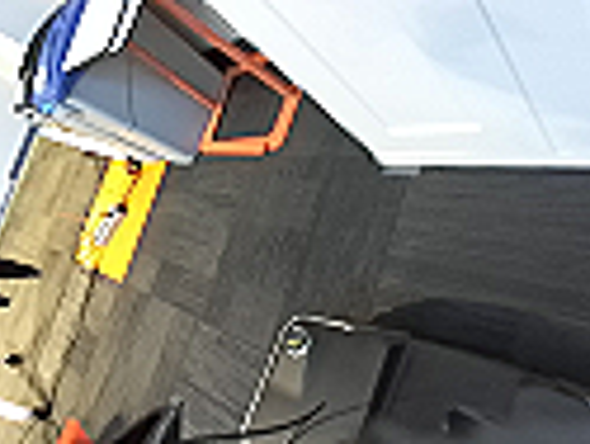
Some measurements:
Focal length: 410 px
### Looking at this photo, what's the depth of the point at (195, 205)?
166.2 centimetres

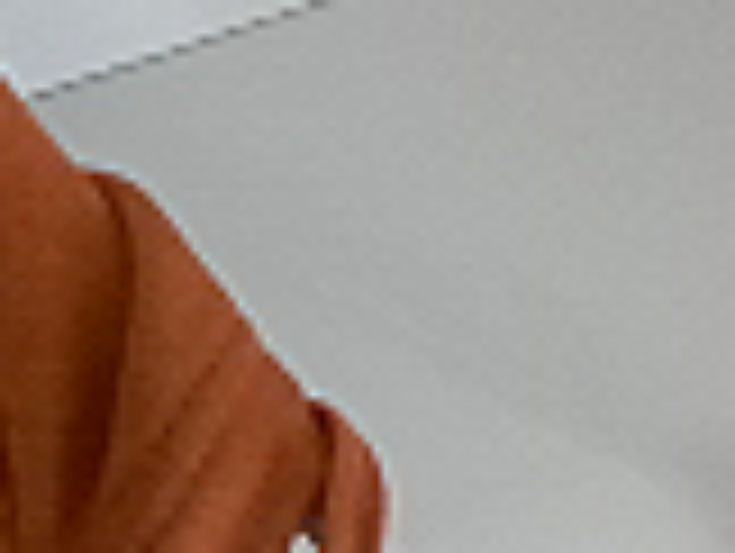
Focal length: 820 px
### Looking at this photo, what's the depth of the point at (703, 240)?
24.2 centimetres

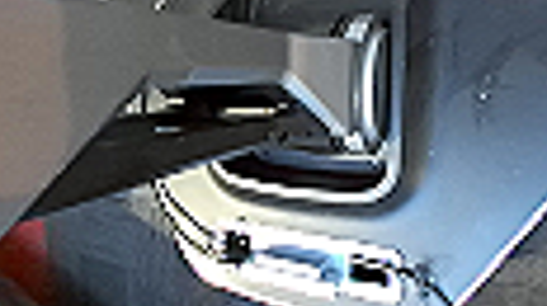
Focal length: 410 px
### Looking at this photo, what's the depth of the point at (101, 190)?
17.6 centimetres

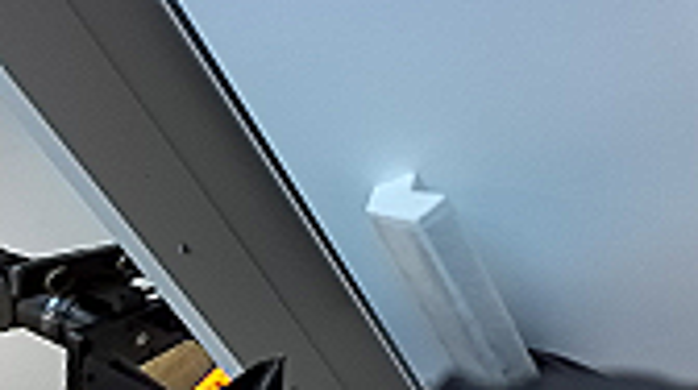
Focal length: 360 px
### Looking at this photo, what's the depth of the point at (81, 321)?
27.3 centimetres

